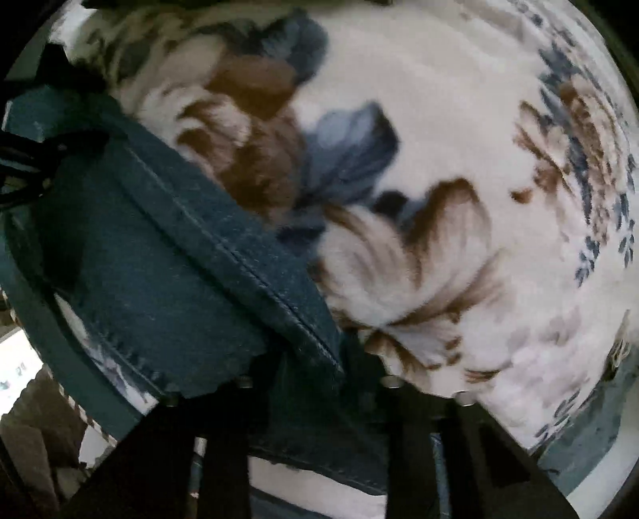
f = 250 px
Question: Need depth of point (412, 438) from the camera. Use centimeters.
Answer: 5.4 centimeters.

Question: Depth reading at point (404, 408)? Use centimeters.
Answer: 6.6 centimeters.

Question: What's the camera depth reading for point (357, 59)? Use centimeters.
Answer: 5.4 centimeters.

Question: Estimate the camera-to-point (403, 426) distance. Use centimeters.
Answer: 5.8 centimeters.

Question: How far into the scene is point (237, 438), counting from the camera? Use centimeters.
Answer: 5.5 centimeters.

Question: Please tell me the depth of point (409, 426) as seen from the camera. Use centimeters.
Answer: 5.8 centimeters.

